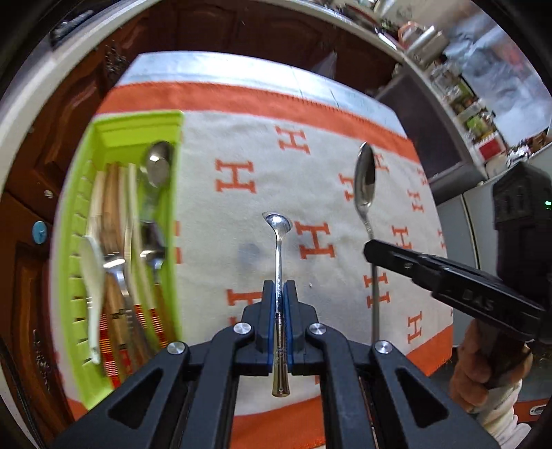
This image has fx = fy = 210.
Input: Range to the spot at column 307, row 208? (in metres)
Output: 0.295 m
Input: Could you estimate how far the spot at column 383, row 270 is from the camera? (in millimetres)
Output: 312 mm
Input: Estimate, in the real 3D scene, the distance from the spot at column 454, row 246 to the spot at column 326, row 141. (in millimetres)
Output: 646 mm
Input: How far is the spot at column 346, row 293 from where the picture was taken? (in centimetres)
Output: 27.7 cm
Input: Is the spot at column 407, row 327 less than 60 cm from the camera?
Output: yes
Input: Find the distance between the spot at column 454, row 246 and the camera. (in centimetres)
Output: 57.3 cm
